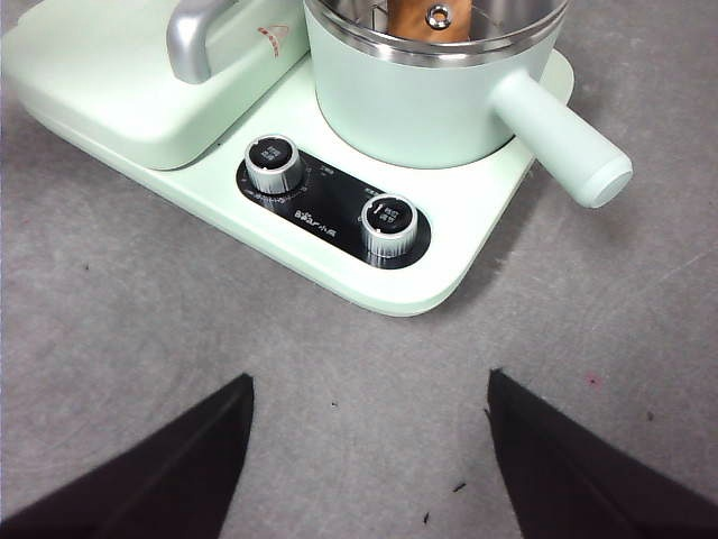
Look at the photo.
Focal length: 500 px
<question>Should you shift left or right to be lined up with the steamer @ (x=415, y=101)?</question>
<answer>right</answer>
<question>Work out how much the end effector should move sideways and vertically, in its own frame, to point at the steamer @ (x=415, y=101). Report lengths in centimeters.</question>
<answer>2.6 cm to the right and 5.6 cm up</answer>
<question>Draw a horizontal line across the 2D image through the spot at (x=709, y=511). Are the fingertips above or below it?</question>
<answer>above</answer>
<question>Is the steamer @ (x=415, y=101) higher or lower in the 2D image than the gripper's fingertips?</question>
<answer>higher</answer>
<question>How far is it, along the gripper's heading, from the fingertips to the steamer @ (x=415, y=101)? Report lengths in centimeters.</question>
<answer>19.5 cm</answer>
